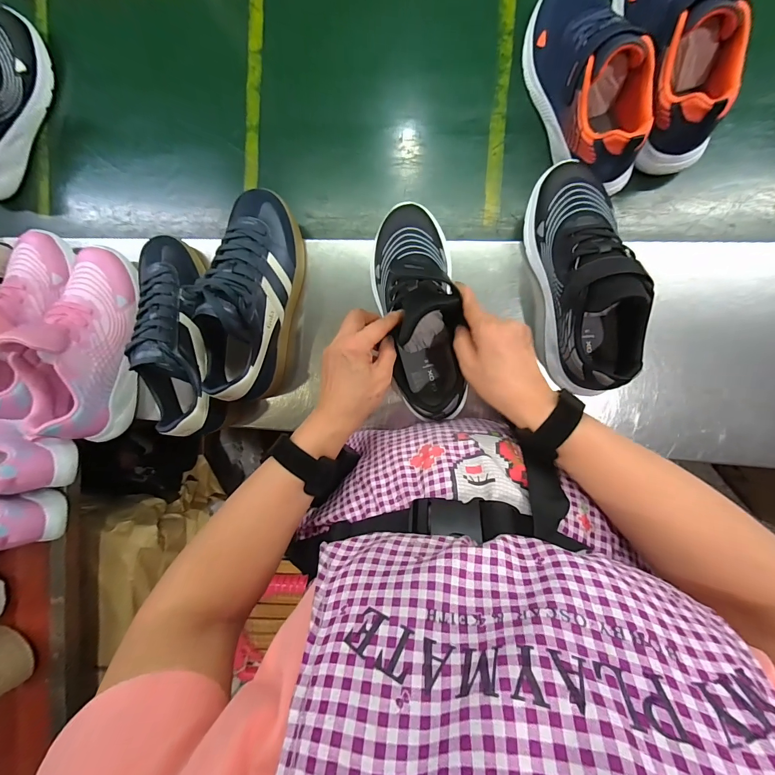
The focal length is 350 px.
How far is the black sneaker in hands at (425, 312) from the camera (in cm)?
38.9
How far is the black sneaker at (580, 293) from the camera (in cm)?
39.4
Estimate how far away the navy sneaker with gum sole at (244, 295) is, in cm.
43.4
